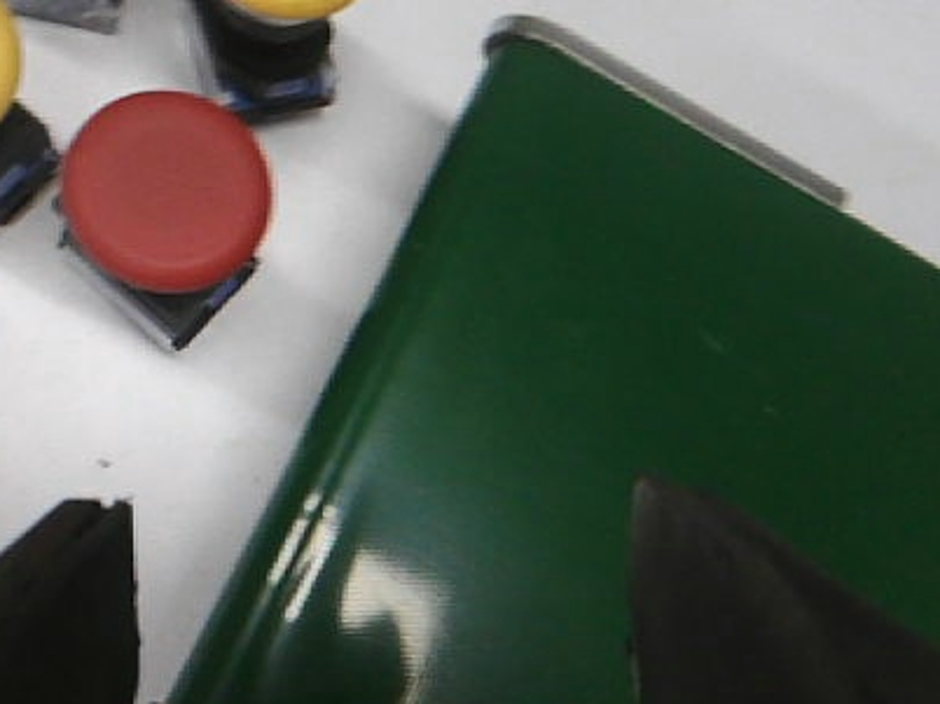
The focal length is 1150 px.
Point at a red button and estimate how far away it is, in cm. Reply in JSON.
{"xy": [164, 197], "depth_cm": 21.2}
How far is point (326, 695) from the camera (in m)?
0.207
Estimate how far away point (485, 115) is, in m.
0.238
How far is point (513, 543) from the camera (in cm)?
22.0
